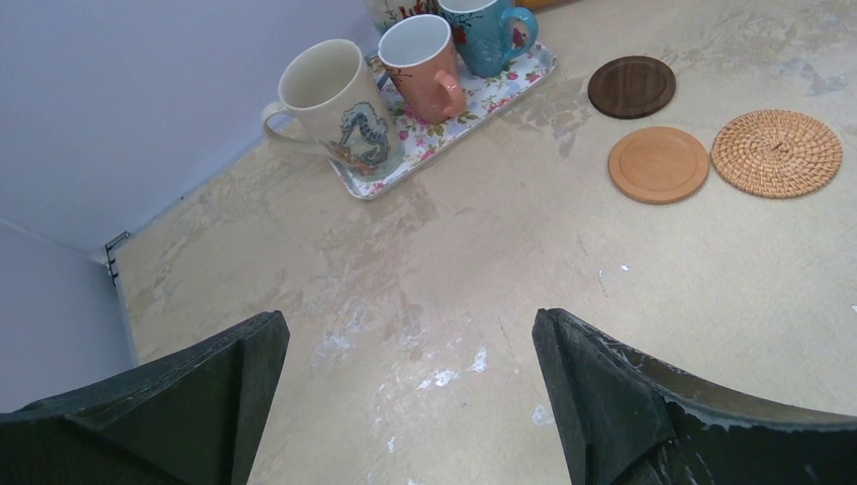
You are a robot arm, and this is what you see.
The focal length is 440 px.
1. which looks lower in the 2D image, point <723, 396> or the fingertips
point <723, 396>
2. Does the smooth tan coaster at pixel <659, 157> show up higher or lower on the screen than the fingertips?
higher
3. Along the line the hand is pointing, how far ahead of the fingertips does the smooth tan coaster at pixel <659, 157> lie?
around 27.2 centimeters
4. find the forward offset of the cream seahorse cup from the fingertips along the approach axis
around 29.0 centimeters
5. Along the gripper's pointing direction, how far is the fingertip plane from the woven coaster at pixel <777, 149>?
around 25.2 centimeters
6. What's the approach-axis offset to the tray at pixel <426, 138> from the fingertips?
around 37.4 centimeters
